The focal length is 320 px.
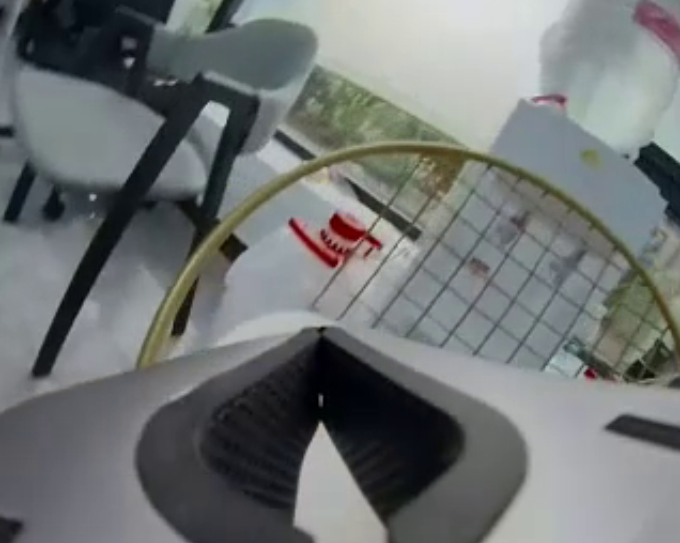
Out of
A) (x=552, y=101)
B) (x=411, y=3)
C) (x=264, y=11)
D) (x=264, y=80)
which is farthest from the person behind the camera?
(x=264, y=11)

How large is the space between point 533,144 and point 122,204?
1.916 feet

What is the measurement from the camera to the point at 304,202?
0.980 metres

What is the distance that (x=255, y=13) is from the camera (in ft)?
3.852

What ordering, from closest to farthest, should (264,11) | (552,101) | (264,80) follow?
(552,101) < (264,80) < (264,11)

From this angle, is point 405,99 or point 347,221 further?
point 405,99

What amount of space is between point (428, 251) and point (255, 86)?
1.561 feet

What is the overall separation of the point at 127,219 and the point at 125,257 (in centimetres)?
52.7

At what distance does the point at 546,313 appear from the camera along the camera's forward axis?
1.419 feet

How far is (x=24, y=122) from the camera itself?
12.15 inches

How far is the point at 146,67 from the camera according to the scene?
1.942 ft

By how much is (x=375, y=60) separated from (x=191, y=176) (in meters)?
0.934

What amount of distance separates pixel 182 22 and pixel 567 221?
6.656 ft

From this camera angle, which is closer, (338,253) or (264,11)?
(338,253)

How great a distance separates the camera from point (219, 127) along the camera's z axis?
1004 mm

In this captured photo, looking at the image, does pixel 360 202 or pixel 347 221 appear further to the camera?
pixel 360 202

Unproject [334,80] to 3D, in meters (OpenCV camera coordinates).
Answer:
(-0.012, -0.770, 1.147)

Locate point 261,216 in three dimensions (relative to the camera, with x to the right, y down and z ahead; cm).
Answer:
(-26.2, -17.6, 105.3)

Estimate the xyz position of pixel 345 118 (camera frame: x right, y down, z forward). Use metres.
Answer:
(0.029, -0.603, 1.180)

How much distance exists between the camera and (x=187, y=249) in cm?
101.3

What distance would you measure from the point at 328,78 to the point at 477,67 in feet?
1.974

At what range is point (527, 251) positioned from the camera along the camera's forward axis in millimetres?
431

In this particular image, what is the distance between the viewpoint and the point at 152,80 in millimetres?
719
